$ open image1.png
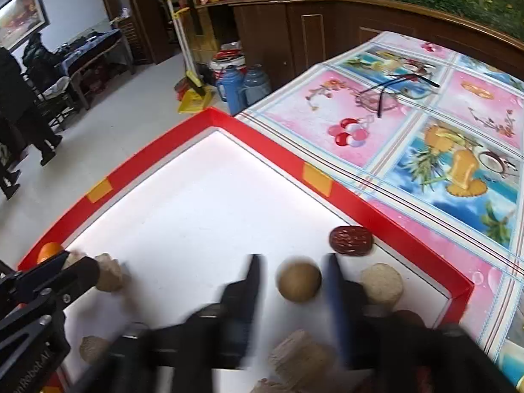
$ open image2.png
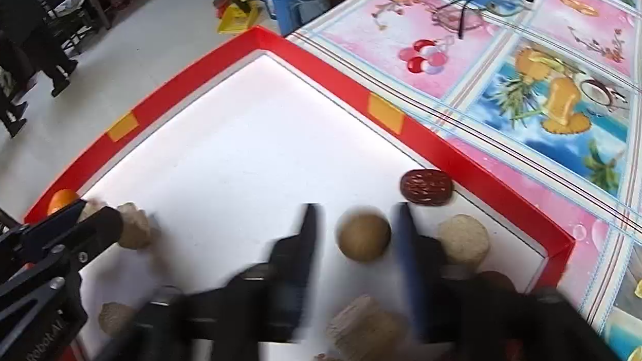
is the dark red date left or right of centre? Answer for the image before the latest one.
right
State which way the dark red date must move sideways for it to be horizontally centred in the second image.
left
